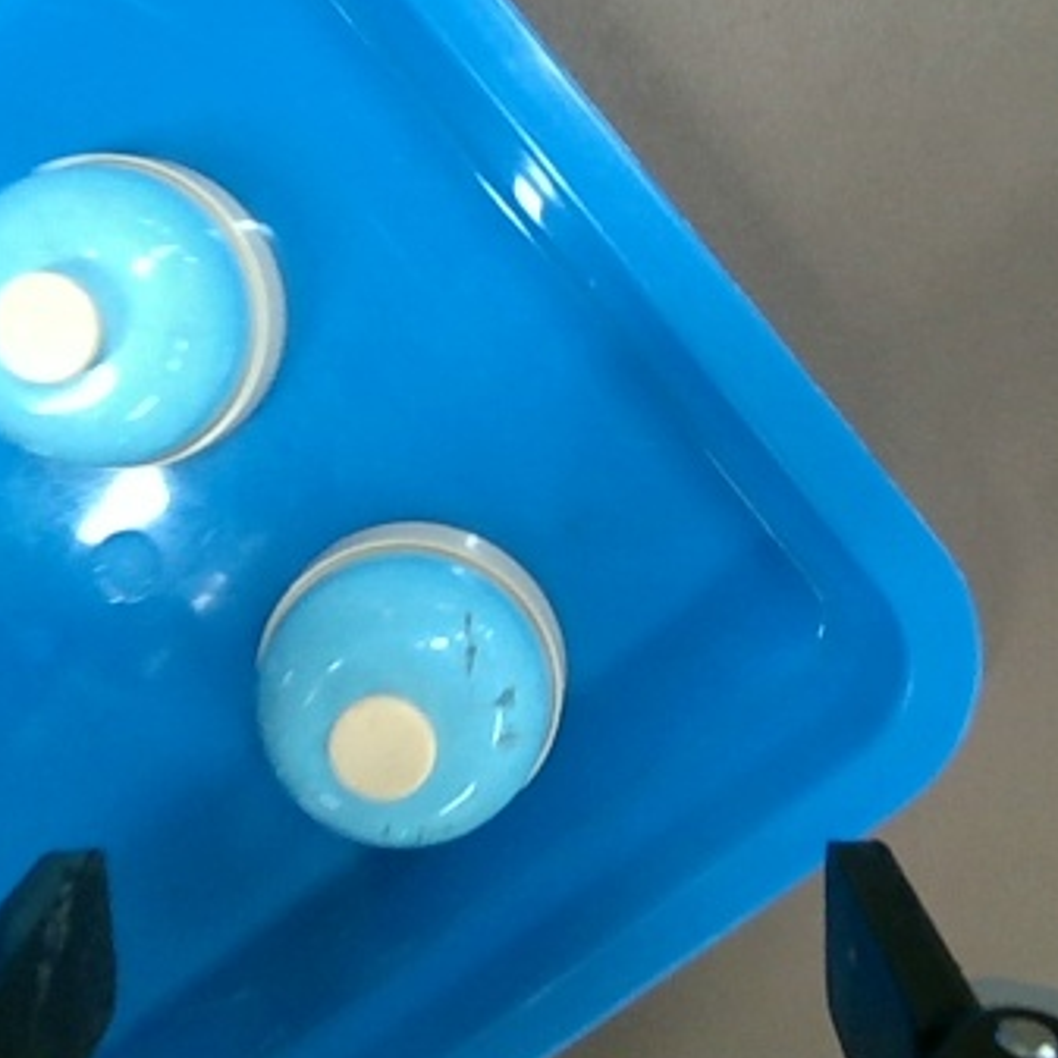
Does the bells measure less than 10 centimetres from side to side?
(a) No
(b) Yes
b
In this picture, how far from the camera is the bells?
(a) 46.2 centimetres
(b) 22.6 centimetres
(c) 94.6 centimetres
b
